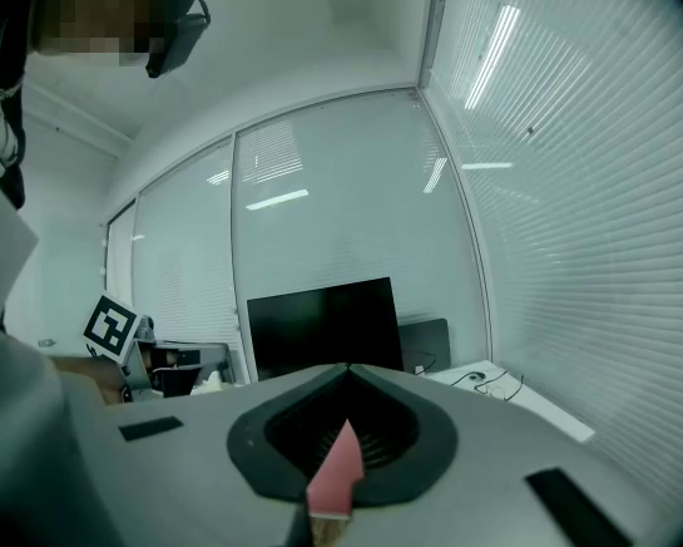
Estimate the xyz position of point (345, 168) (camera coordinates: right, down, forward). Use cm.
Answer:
(1.8, -54.8, 91.6)

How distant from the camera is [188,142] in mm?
1172

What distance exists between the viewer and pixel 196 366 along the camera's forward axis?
195 mm

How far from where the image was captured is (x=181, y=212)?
1.11 meters

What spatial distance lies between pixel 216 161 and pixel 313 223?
939 millimetres

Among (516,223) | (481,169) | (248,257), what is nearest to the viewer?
(516,223)

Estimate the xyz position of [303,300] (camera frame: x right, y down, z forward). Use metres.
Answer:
(-0.147, 0.105, 0.728)

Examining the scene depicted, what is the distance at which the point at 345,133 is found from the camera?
934 millimetres

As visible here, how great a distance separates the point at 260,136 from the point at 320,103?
0.45 m

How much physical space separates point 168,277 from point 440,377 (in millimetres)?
1764

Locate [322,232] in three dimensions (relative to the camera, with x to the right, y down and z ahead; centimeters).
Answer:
(-9.2, -20.0, 91.2)

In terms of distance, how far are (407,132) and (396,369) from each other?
1.17 meters

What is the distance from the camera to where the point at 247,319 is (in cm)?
95.1

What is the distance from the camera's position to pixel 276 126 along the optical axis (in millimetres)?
1022

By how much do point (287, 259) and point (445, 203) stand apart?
2.718 feet

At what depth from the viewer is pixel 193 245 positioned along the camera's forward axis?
1057 millimetres

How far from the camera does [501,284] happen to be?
63.9cm

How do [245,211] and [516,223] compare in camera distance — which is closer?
[516,223]

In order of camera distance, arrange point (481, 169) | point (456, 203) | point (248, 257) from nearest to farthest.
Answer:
point (481, 169) → point (456, 203) → point (248, 257)

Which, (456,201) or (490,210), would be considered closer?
(490,210)

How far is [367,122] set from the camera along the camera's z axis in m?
0.92

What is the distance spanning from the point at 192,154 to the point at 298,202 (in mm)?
1116

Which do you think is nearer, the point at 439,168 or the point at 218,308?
the point at 439,168
